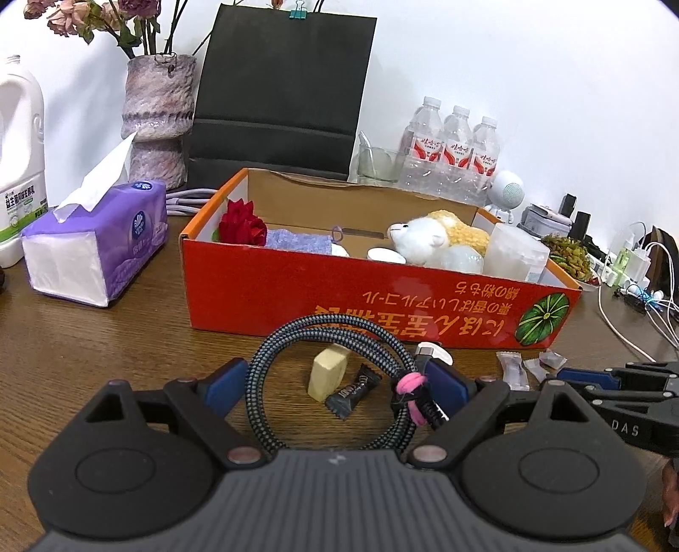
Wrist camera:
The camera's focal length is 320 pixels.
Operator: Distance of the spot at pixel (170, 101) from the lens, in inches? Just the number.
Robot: 15.3
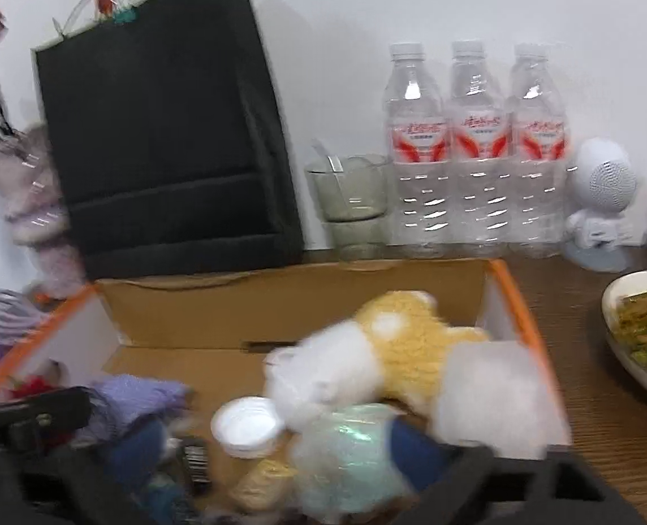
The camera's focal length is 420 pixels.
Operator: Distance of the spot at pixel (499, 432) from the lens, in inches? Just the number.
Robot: 5.0
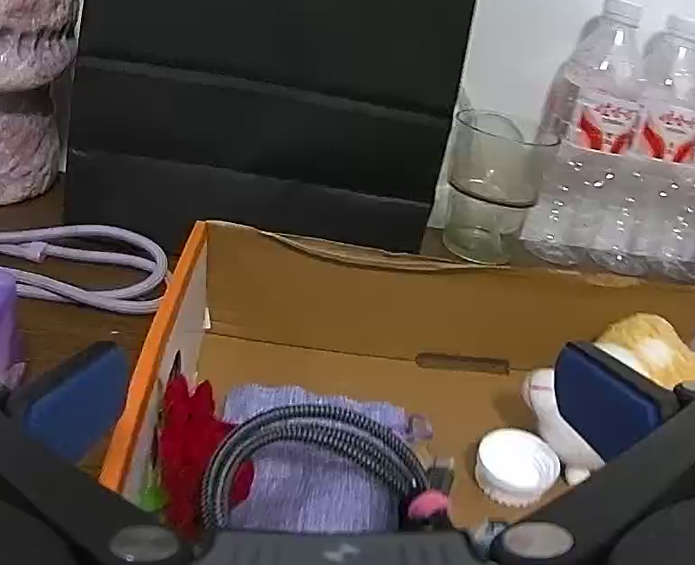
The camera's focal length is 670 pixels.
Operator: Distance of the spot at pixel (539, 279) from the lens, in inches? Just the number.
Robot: 14.9
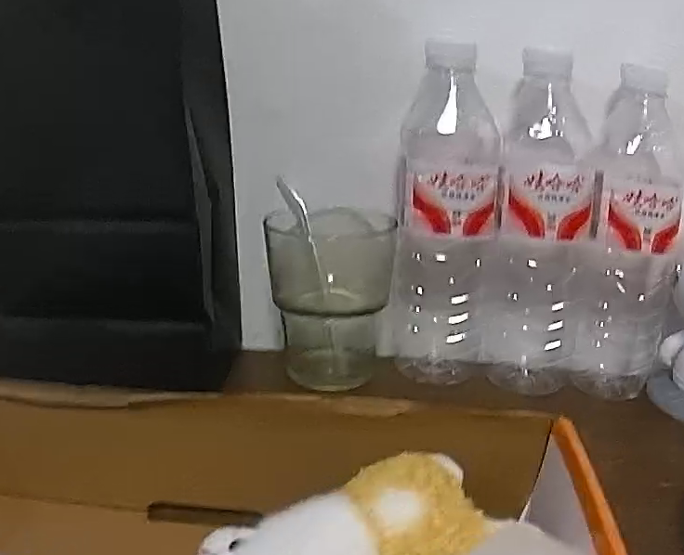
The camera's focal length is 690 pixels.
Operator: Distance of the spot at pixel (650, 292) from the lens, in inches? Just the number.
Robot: 17.1
